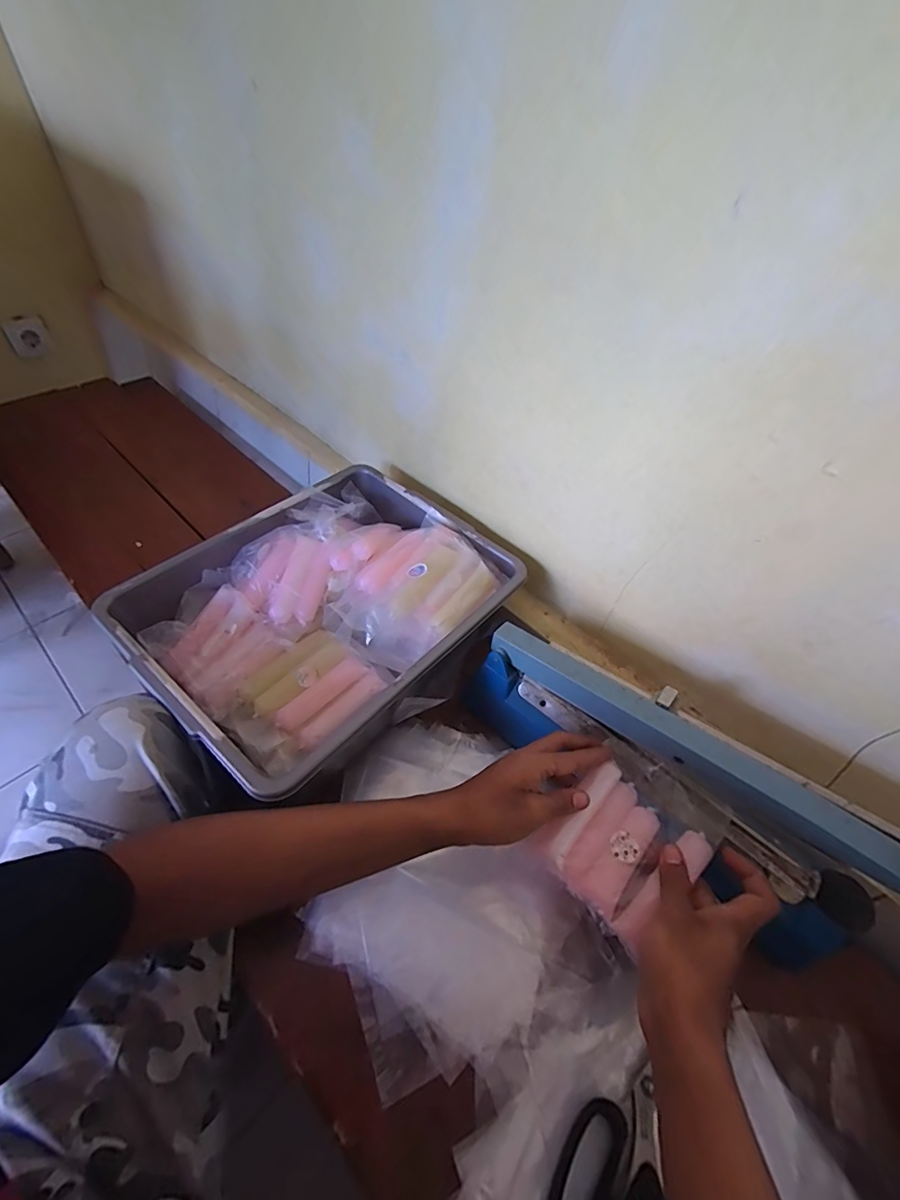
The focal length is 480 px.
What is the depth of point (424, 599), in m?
0.539
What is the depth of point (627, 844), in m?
0.413
